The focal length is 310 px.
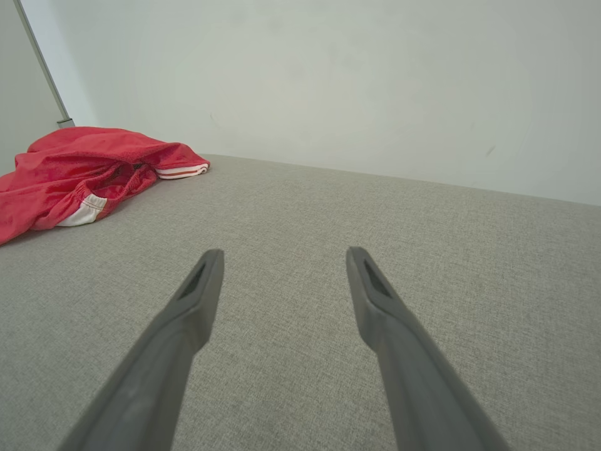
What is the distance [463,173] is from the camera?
533 millimetres

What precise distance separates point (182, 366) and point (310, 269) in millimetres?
178

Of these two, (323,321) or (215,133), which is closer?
(323,321)

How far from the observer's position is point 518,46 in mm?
427

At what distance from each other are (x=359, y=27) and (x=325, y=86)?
0.107m

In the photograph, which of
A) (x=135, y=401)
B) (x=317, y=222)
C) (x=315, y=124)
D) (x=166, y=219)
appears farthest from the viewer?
(x=315, y=124)

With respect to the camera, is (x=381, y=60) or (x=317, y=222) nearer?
(x=317, y=222)

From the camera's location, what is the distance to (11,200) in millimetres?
349

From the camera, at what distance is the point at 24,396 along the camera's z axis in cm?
18.9

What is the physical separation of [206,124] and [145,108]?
228mm

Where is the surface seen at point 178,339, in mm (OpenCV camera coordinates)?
(-31, 29, 75)

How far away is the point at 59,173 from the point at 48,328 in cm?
22.3

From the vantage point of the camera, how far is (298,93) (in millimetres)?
620

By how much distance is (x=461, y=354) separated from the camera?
0.562ft

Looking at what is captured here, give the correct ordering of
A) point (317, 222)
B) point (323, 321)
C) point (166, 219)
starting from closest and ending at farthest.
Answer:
point (323, 321), point (317, 222), point (166, 219)

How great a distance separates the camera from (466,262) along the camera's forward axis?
233mm

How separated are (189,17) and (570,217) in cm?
75.5

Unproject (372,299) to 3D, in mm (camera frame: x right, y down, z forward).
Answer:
(20, 21, 85)

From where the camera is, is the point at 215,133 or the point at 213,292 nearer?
the point at 213,292

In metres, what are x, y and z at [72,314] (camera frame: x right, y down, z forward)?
(-0.189, 0.074, 0.243)

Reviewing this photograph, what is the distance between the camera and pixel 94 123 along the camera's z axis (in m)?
1.036

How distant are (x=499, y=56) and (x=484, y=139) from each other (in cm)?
11.5

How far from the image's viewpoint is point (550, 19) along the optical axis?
15.65 inches
